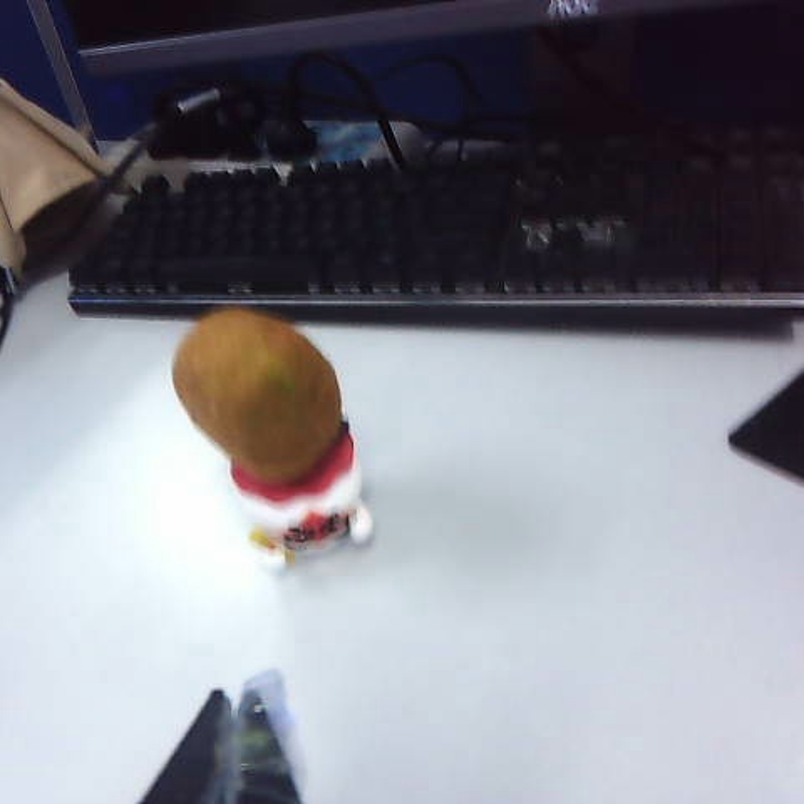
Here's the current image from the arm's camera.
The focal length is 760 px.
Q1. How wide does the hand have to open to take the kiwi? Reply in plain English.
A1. About 0.066 m.

